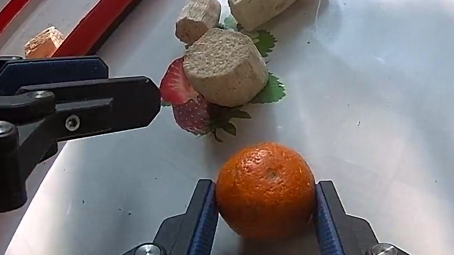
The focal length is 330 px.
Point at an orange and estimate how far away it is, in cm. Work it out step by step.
Position in the image: (264, 186)
Edge pixels: (215, 190), (314, 190)
Span in the image = 314 - 215 = 99 px
Real span ≈ 3.5 cm
Distance = focal length · real span / span in the image = 330 · 3.5 / 99 = 11.7 cm
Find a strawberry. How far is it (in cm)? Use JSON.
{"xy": [177, 91], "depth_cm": 18.4}
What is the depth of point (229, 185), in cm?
11.2
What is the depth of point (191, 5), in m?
0.188
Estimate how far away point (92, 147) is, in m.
0.175
